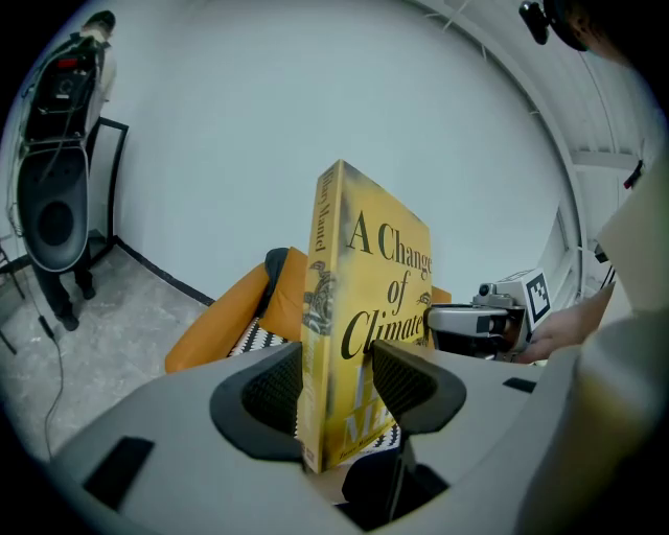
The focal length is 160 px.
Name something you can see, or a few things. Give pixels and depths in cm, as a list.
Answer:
- book [360,324]: 11.0 cm

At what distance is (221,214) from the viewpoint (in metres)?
0.687

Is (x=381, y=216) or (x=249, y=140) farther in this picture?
(x=249, y=140)

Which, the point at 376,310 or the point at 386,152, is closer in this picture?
the point at 376,310

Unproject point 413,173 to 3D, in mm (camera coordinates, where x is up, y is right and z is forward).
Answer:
(461, 383, 669)

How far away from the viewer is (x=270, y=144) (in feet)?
1.955

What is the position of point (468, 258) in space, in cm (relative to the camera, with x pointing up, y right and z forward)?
(5.4, 85.4, 83.9)

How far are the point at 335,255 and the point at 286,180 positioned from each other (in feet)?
2.367

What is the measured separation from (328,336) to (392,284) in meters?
0.068

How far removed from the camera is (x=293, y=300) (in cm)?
60.6

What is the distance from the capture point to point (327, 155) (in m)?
0.633

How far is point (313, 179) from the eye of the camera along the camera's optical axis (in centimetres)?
66.9

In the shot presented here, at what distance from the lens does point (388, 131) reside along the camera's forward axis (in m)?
0.593

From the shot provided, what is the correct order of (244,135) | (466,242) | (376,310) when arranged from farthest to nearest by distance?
1. (466,242)
2. (244,135)
3. (376,310)

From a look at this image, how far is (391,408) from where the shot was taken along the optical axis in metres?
0.081

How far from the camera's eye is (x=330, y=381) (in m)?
0.097

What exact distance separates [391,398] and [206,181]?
1.030 m

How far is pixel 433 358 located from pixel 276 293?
632 millimetres
